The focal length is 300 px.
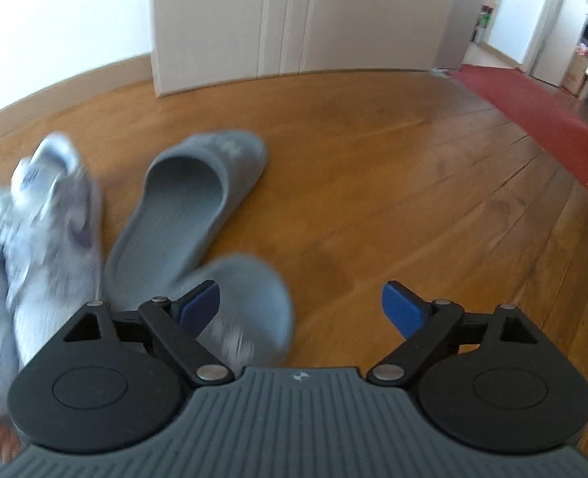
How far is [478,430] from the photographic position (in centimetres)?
3.7

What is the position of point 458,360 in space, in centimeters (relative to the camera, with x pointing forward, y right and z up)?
(5.9, 3.8, -2.9)

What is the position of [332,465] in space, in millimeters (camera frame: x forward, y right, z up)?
(35, 5, -34)

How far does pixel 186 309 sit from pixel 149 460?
0.233ft

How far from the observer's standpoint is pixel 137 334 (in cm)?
8.4

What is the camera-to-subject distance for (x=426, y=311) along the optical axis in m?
0.096

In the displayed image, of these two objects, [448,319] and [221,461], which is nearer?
[221,461]

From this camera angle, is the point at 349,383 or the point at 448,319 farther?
the point at 448,319

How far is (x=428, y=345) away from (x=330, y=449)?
0.041 metres

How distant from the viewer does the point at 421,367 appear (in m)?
0.060

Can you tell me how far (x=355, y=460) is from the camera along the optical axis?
3.6 centimetres

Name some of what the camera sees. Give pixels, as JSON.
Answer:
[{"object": "white door", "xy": [297, 23]}, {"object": "red mat", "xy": [537, 111]}]

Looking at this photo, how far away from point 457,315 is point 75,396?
0.339 ft

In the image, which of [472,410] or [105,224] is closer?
[472,410]

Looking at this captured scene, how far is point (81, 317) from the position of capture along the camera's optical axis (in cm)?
7.4

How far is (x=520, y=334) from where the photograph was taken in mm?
68

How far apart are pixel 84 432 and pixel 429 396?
65mm

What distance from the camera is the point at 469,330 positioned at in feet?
0.260
